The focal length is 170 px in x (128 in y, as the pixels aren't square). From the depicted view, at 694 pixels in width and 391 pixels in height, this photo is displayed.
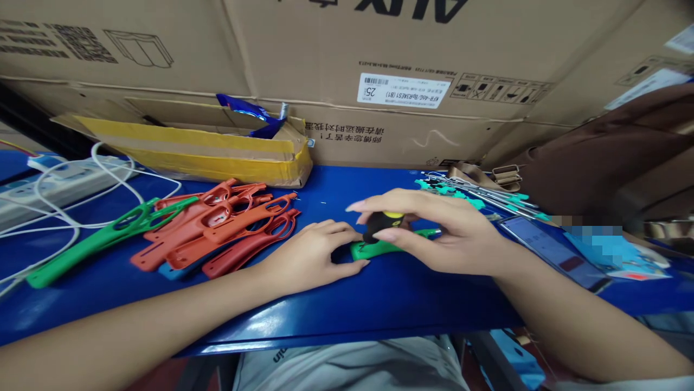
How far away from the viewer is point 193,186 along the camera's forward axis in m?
0.342

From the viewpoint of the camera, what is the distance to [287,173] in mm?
300

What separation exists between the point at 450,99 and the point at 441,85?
35 mm

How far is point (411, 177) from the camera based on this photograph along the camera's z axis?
0.440 meters

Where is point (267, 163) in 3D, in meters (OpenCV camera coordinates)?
(-0.135, -0.067, 0.275)

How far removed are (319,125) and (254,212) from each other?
23.9 centimetres

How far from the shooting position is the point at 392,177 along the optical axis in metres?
0.442

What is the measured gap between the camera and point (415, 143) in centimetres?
38.7

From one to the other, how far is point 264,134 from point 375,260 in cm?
28.9

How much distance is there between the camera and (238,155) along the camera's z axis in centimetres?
26.1

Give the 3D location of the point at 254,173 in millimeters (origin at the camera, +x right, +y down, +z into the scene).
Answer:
(-170, -50, 300)

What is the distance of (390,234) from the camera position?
0.426 feet

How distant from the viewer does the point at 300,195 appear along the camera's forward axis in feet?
1.134

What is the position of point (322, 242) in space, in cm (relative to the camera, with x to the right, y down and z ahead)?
(-3.5, 7.1, 19.9)

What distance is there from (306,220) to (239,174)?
0.159 m

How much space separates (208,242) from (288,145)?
0.203 metres

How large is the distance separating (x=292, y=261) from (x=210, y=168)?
25.4cm

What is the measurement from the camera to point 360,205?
0.399ft
